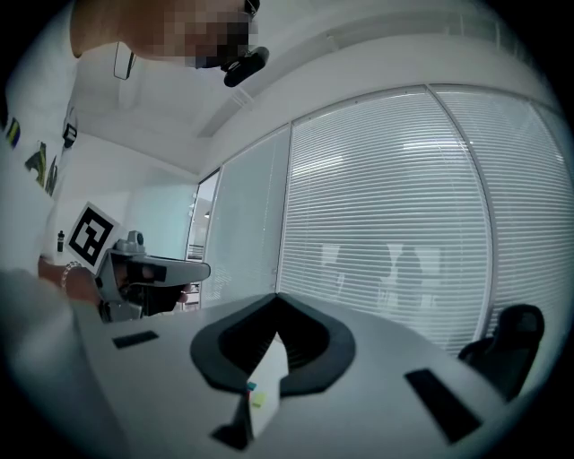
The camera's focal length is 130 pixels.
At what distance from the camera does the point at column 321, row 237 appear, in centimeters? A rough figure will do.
The camera is 71 cm from the point at column 321, row 237.
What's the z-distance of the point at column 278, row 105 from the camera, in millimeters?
Around 1194 mm.
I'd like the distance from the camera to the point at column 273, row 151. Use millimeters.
1090 mm or so.
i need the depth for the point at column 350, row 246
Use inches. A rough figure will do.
Its depth is about 24 in.
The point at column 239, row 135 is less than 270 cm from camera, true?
Yes
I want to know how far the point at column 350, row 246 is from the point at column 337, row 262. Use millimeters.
They're about 100 mm apart.
